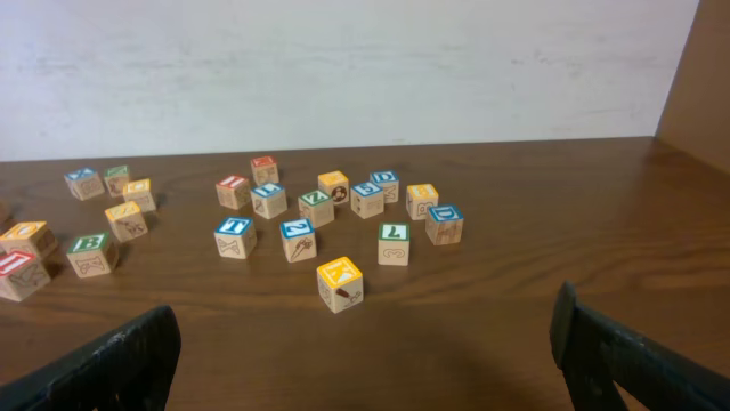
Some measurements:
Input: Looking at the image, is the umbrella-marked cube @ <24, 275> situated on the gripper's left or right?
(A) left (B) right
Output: A
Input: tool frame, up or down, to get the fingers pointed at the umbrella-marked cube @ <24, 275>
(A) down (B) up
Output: A
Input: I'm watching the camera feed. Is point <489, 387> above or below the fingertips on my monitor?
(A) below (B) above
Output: A
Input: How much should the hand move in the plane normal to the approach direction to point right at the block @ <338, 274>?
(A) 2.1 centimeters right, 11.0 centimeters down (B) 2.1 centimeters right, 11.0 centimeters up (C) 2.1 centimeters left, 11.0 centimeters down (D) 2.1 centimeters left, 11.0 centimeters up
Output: C
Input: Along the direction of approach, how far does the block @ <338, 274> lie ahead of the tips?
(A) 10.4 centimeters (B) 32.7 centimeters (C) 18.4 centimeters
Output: C
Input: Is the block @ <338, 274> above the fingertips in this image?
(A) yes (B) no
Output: A
